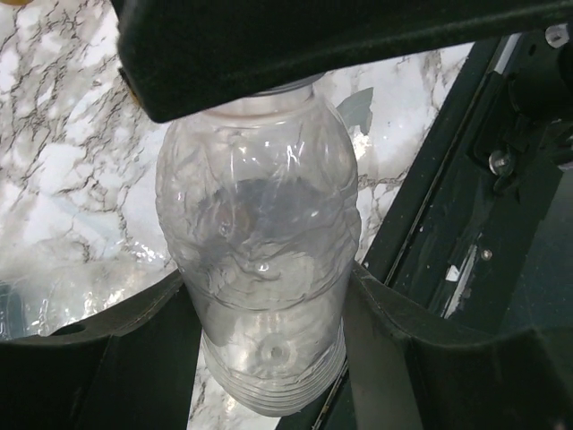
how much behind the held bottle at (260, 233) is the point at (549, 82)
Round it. Compared with the held bottle at (260, 233), the point at (549, 82) is farther from the lens by 25 cm.
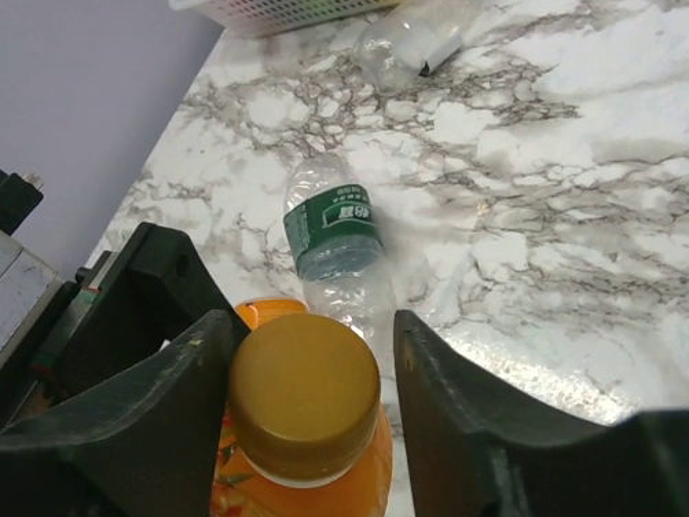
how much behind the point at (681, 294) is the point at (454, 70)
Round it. Compared with the point at (681, 294), the point at (454, 70) is farther from the lens by 17 cm.
